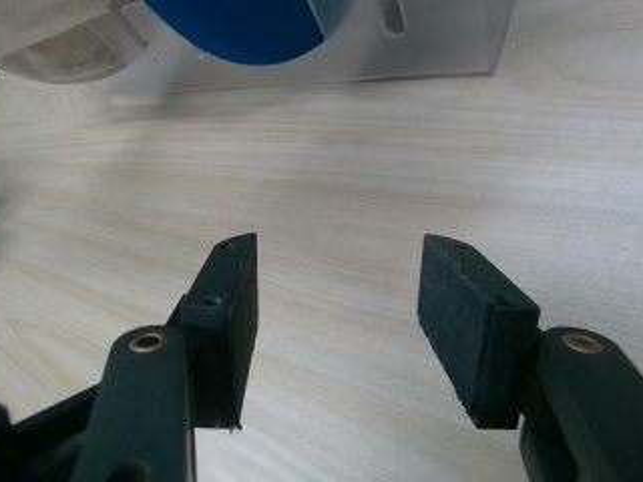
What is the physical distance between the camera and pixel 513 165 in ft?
0.543

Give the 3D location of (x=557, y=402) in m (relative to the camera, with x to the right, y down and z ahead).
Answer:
(0.033, 0.023, 0.063)

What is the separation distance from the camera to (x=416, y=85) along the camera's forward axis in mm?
201

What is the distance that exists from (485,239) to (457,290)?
3.17 inches

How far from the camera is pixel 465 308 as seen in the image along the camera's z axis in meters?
0.083

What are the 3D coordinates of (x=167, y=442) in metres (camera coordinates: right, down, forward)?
(-0.018, 0.023, 0.050)

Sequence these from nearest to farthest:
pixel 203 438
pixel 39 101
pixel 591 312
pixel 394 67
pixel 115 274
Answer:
pixel 591 312 < pixel 203 438 < pixel 394 67 < pixel 115 274 < pixel 39 101

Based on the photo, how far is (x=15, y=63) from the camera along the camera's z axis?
0.741 ft

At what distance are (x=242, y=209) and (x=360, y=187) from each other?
0.064 metres

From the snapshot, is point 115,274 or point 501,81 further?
point 115,274

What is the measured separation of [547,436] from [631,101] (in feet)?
0.453

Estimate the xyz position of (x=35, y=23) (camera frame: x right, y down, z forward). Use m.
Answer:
(-0.134, -0.102, 0.196)

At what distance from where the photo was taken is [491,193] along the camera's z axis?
6.49 inches

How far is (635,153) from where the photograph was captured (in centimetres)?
14.9

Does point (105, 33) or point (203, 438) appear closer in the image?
point (203, 438)

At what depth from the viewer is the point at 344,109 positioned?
0.704 feet

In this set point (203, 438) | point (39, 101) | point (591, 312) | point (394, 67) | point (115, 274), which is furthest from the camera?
point (39, 101)

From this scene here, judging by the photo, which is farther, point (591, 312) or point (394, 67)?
point (394, 67)

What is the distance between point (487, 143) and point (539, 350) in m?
0.119

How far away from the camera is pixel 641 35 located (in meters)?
0.165

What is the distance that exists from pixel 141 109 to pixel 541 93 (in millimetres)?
254

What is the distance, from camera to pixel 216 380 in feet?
0.245

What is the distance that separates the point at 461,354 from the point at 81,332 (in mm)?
225
